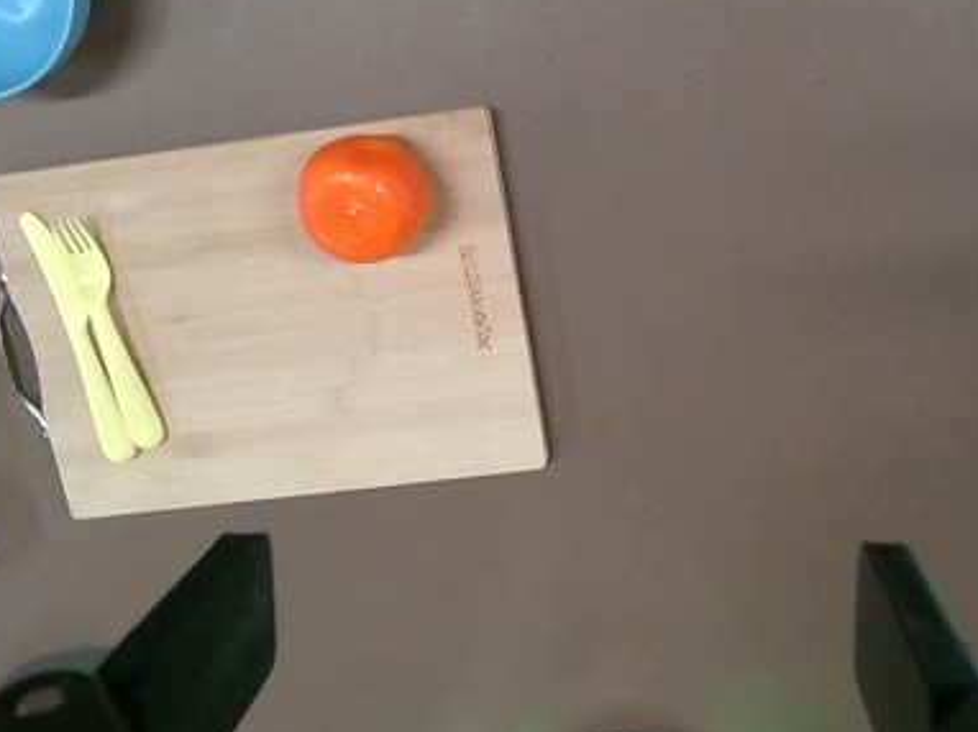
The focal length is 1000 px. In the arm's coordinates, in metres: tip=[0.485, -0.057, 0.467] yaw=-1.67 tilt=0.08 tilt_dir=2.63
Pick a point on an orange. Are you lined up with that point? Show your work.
Orange: at (362, 185)
Going straight down, the gripper lands at: (639, 199)
Gap right in the picture ≈ -0.153 m
Gap up in the picture ≈ 0.020 m
Picture right, in the arm's axes = (cos(yaw), sin(yaw)) = (cos(-1.67), sin(-1.67)) = (-0.099, -0.995)
Picture up, in the arm's axes = (-sin(yaw), cos(yaw)) = (0.995, -0.099)
Move = gap right × picture right + gap up × picture up = -0.153 × (-0.099, -0.995) + 0.020 × (0.995, -0.099) = (0.035, 0.150) m
Target = tip + move = (0.485, -0.057) + (0.035, 0.150) = (0.520, 0.093) m
Distance to move = √(0.035² + 0.150²) = 0.154 m
Lined up (within 0.02 m)? 0.154 ≥ 0.02, so no
